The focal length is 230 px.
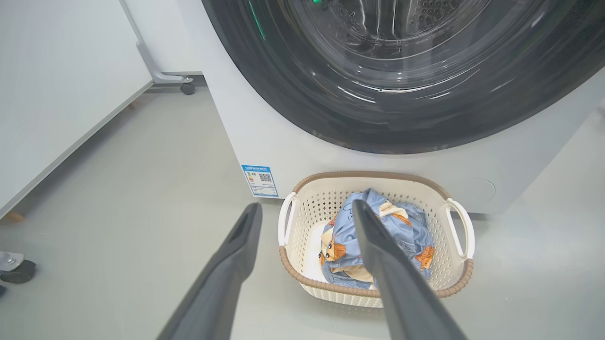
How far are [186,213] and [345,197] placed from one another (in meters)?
0.408

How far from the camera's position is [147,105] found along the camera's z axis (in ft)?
3.410

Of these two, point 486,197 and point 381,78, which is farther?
point 486,197

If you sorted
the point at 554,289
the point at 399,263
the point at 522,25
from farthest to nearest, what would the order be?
the point at 554,289 > the point at 522,25 > the point at 399,263

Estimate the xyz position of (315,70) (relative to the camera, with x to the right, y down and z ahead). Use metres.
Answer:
(0.019, -0.129, 0.332)

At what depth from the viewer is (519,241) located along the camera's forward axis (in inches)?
18.64

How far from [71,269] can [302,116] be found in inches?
25.21

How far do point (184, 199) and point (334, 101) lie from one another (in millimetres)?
507

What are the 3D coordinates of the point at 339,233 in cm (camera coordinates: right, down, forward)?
(6.5, 12.3, 41.3)

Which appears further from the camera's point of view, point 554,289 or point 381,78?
point 554,289

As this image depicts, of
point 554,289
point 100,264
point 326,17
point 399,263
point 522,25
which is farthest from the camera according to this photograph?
point 100,264

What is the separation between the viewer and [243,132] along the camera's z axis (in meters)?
0.450

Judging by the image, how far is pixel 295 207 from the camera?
0.441 metres

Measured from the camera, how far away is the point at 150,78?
1021mm

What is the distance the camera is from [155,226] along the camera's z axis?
58.6 cm

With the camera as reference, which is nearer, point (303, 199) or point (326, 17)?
point (326, 17)

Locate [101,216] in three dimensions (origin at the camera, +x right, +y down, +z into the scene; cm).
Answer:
(-54.0, 14.7, 62.2)

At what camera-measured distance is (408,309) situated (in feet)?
0.200

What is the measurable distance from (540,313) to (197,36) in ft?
2.340

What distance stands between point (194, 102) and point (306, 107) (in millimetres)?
826

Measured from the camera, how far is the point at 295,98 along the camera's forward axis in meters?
0.347

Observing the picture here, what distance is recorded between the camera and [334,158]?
0.456 m

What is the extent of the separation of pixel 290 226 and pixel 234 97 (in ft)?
0.783
